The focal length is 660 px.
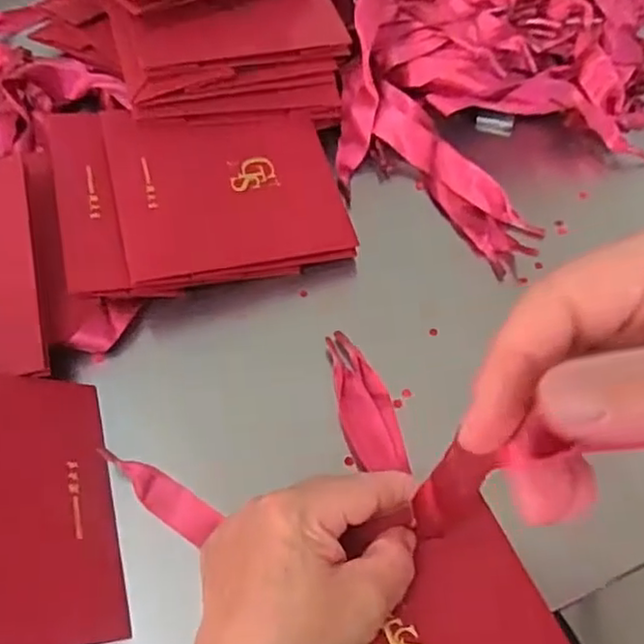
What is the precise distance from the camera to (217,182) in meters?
0.426

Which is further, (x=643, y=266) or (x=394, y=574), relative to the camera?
(x=394, y=574)

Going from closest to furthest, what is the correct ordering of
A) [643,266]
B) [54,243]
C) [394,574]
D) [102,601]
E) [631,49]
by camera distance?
[643,266]
[394,574]
[102,601]
[54,243]
[631,49]

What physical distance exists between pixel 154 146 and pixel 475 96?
0.217 metres

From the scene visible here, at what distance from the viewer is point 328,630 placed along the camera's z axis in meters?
0.241

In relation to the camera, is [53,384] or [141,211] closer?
[53,384]

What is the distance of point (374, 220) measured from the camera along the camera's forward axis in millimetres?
487

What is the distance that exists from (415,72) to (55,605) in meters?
0.408

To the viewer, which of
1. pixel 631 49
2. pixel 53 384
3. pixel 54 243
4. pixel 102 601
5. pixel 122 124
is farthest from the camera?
pixel 631 49

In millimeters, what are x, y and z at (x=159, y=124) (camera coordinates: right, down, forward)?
(-106, -129, 436)

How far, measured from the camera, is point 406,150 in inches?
18.04

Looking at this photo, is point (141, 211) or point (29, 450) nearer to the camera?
point (29, 450)

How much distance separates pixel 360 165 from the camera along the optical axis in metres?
0.472

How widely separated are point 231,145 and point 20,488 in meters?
0.254

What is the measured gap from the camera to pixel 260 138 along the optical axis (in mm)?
449

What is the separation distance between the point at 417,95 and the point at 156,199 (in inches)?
7.79

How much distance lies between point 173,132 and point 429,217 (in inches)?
7.31

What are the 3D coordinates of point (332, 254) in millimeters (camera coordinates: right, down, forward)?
(6, -42, 419)

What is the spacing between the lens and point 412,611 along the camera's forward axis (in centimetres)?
29.0

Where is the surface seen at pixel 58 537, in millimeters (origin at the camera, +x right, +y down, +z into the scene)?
(-124, 101, 300)

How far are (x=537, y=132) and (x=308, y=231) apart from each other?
0.204 meters

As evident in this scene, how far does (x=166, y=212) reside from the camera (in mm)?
408

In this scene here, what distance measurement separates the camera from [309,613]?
0.790 ft
